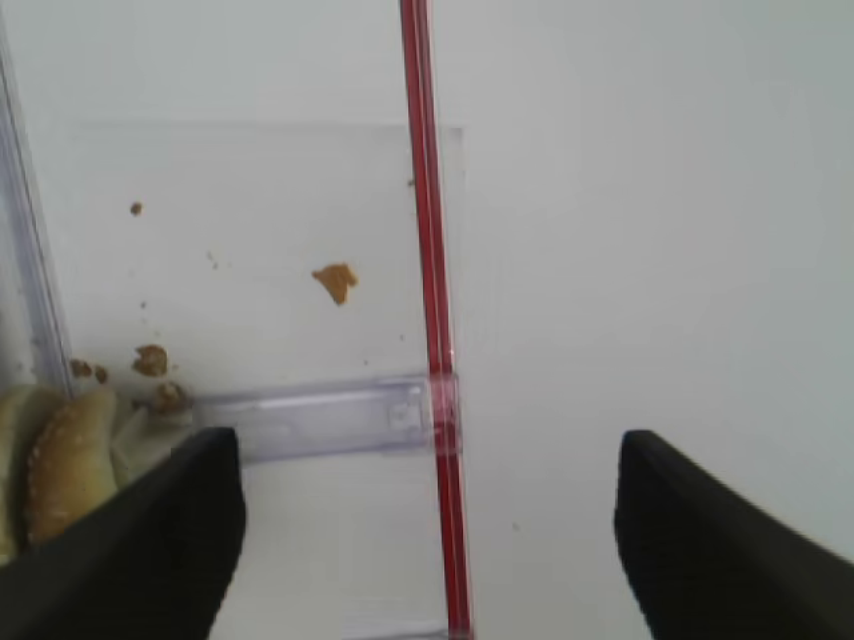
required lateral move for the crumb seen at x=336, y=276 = Left
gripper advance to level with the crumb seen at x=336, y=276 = 0.162 meters
